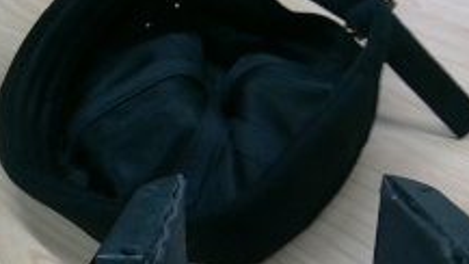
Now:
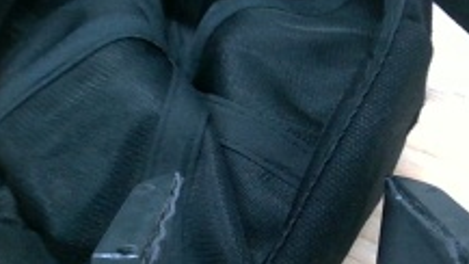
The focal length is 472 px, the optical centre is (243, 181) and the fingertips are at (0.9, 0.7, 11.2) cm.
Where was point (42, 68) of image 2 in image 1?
[121, 90]
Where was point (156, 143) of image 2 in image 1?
[193, 146]
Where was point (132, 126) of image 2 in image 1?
[179, 133]
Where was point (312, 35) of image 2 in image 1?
[308, 88]
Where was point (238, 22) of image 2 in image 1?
[258, 72]
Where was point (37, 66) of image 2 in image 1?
[118, 88]
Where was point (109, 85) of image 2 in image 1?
[166, 105]
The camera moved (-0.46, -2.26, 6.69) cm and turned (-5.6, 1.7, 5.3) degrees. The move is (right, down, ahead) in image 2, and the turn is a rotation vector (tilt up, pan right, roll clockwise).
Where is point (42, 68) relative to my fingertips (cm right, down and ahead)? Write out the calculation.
In image 1: (121, 90)
Lens distortion: small
With the camera's turn undone = (121, 90) rotated by (5.6, -1.7, -5.3) degrees = (93, 53)
Disparity in x = 93 - 42 = 51 px
Pixels from centre = 93 - 243 = -150 px
Depth = (focal length × move right - pixels from centre × move ahead) / disparity = (472 × (-0.46) - (-150) × 6.69) / 51 = (-217.12 - (-1003.5)) / 51 = 786.38 / 51 = 15.4 cm
Right of the camera = (x - centre x) × depth / focal length = (42 - 243) × 15.4 / 472 = -6.6 cm
Down from the camera = (y - centre y) × depth / focal length = (68 - 181) × 15.4 / 472 = -3.7 cm
From the fingertips = (right, down, depth) - fingertips = (-6.6, -3.7, 15.4) - (0.9, 0.7, 11.2) = (-7.5, -4.4, 4.2) cm
Between the fingers? no
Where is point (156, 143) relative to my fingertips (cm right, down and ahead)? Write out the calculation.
In image 1: (193, 146)
Lens distortion: small
With the camera's turn undone = (193, 146) rotated by (5.6, -1.7, -5.3) degrees = (173, 104)
Disparity in y = 104 - 143 = -39 px
Pixels from centre = 104 - 181 = -77 px
Depth = (focal length × move down - pixels from centre × move ahead) / disparity = (472 × (-2.26) - (-77) × 6.69) / (-39) = (-1066.72 - (-515.13)) / (-39) = -551.59 / (-39) = 14.1 cm
Right of the camera = (x - centre x) × depth / focal length = (156 - 243) × 14.1 / 472 = -2.6 cm
Down from the camera = (y - centre y) × depth / focal length = (143 - 181) × 14.1 / 472 = -1.1 cm
From the fingertips = (right, down, depth) - fingertips = (-2.6, -1.1, 14.1) - (0.9, 0.7, 11.2) = (-3.5, -1.8, 2.9) cm
Between the fingers? no
